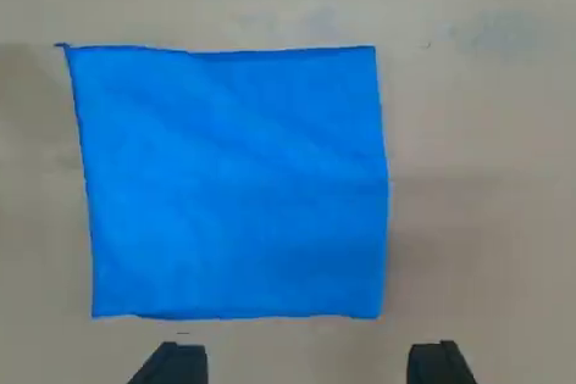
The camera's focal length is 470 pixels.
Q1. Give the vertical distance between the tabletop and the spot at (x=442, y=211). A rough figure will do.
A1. roughly 0in

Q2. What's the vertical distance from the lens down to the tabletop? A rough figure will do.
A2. roughly 23in

